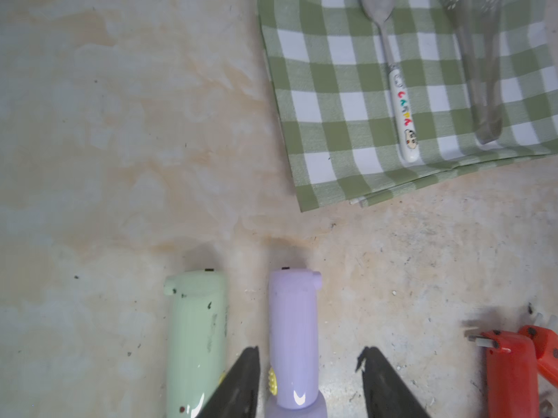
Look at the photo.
pixel (102,365) distance from viewpoint: 0.170 meters
purple flashlight (x, y): (293,326)
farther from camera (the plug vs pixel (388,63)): can't see any plug
